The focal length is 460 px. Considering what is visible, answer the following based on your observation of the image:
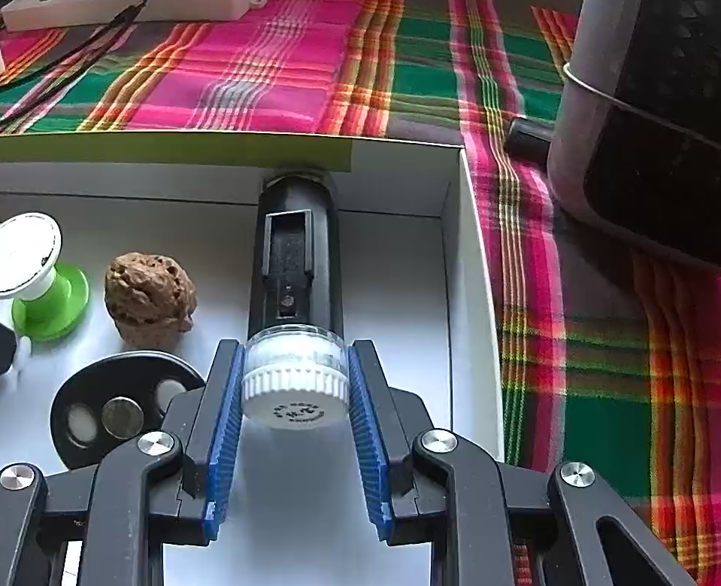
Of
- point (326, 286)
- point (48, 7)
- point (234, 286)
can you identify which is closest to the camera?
point (326, 286)

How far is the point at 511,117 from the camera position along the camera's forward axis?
8.90 inches

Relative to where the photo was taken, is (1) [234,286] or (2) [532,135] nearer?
(1) [234,286]

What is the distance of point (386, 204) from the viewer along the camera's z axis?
16.6 cm

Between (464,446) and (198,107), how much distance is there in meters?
0.202

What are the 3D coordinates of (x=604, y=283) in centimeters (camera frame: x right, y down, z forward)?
(9.8, -0.1, 16.6)

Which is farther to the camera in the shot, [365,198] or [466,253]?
[365,198]

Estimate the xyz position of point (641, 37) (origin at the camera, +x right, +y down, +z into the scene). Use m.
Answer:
(0.092, -0.074, 0.109)

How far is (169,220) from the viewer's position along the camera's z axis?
164 mm

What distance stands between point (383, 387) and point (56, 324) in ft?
0.360

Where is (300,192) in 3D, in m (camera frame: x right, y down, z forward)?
(-0.019, -0.032, 0.146)

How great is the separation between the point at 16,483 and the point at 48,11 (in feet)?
1.322

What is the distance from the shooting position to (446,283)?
158mm

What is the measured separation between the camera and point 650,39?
10.8cm

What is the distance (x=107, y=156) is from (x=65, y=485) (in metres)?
0.129

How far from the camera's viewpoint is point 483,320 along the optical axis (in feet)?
0.381

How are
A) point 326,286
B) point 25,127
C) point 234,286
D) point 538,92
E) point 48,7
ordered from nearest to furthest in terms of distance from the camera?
point 326,286 < point 234,286 < point 25,127 < point 538,92 < point 48,7

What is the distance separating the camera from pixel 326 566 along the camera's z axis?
0.351 feet

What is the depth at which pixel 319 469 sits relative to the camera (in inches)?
4.79

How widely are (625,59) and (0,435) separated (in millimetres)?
235

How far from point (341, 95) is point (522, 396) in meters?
0.169

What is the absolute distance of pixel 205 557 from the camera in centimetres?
10.4

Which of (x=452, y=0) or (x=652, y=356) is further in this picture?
(x=452, y=0)
